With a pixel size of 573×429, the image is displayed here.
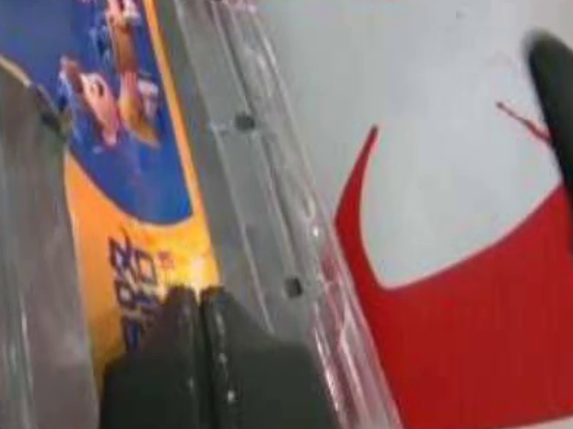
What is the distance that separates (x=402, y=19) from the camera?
0.32 m

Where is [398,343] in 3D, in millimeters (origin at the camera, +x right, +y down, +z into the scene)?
(43, 40, 300)

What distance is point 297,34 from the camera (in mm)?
352

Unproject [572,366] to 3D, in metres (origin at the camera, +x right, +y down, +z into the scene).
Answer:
(0.099, 0.042, 0.275)

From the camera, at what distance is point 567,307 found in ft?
0.91

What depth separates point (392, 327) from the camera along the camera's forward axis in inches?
11.91

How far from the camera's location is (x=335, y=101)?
333 millimetres

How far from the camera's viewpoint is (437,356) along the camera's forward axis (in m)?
0.29

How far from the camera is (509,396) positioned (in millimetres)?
281

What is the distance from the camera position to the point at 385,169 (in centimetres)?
31.4

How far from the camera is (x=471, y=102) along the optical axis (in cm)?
30.3

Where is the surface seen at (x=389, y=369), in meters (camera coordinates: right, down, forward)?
(0.040, 0.048, 0.300)

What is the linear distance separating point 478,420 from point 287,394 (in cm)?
18.2
